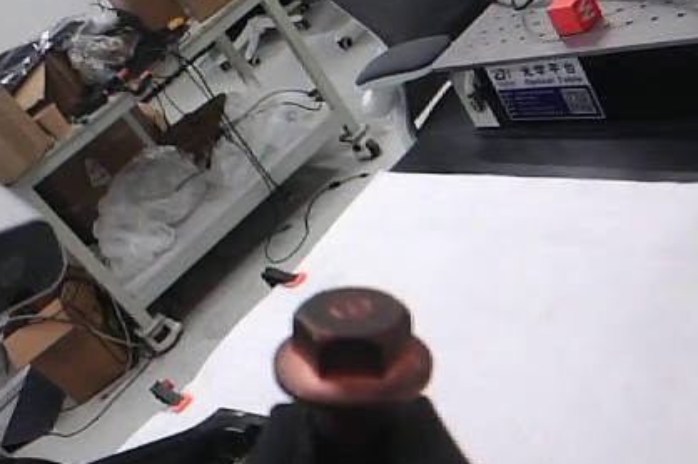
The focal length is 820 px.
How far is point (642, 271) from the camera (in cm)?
55.3
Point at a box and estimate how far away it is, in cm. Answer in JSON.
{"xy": [62, 349], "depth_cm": 238.0}
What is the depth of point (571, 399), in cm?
49.9
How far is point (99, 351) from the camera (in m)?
2.42
